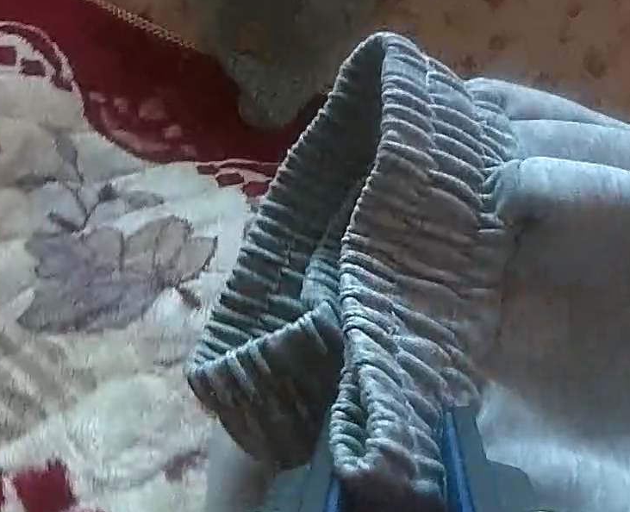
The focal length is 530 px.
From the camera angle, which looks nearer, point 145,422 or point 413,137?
point 413,137

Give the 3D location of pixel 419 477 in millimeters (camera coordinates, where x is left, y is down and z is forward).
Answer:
(-19, 43, 94)

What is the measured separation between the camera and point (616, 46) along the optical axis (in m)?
0.413

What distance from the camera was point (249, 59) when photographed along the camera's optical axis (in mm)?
436

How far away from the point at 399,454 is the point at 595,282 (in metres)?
0.075

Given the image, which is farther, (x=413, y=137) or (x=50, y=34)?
(x=50, y=34)

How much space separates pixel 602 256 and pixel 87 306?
254 mm

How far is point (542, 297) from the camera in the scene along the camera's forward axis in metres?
0.129

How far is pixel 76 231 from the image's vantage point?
1.105 feet

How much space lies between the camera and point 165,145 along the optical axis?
1.400 ft

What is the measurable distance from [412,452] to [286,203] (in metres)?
0.085

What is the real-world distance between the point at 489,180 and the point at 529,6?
38.8 cm

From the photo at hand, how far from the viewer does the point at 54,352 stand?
248mm

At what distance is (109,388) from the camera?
0.233m

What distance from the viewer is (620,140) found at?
15.6 cm

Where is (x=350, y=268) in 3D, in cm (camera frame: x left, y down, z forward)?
(-0.8, 0.3, 12.2)
